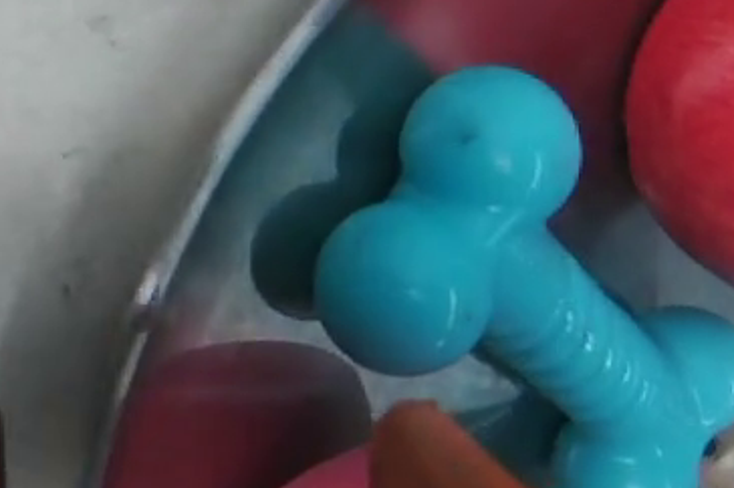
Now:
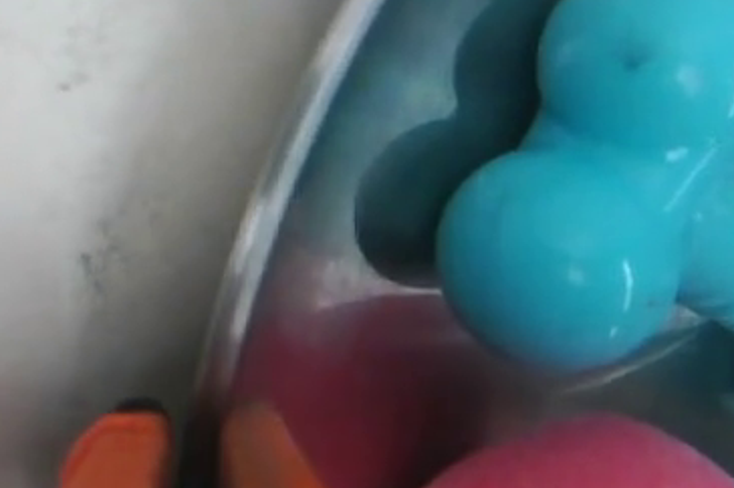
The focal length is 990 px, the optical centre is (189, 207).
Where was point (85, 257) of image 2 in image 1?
[66, 287]
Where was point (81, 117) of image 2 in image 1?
[75, 178]
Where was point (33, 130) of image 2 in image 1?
[40, 184]
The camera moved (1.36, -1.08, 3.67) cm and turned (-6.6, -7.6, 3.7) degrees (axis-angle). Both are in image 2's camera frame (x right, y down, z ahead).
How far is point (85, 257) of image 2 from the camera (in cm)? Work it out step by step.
In image 1: (66, 287)
Lens distortion: small
Without the rotation = (66, 287) rotated by (6.6, 7.6, -3.7) degrees = (200, 176)
Parallax in x = 200 - 85 = 115 px
Pixels from centre = 200 - 189 = 11 px
Depth = (focal length * move right - pixels from centre * move ahead) / parallax = (990 * 1.36 - 11 * 3.67) / 115 = (1346.4 - 40.37) / 115 = 1306.03 / 115 = 11.4 cm
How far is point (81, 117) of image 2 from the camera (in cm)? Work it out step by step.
In image 1: (75, 178)
Lens distortion: small
Without the rotation = (75, 178) rotated by (6.6, 7.6, -3.7) degrees = (201, 67)
Parallax in x = 201 - 81 = 120 px
Pixels from centre = 201 - 189 = 12 px
Depth = (focal length * move right - pixels from centre * move ahead) / parallax = (990 * 1.36 - 12 * 3.67) / 120 = (1346.4 - 44.04) / 120 = 1302.36 / 120 = 10.9 cm
